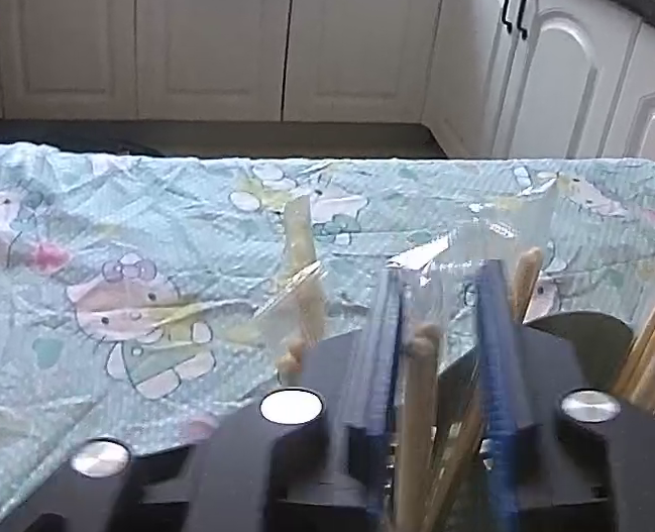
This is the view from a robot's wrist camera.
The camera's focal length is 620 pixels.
1. How far back from the lens is the surface at (623, 316)? In cm, please.
Approx. 44.7 cm
2. Depth ordering question: the surface at (266, 20) in front of the surface at (607, 54) relative to the camera? Yes or no?
No
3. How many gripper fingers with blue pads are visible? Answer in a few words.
Two fingers
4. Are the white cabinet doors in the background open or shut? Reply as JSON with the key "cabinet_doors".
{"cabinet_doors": "shut"}
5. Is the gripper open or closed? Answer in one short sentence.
The gripper is open, with a gap between its fingers.
6. Guess how far the cartoon-print tablecloth at (109, 268) is from the lens. In cm, please.
Approx. 44.8 cm
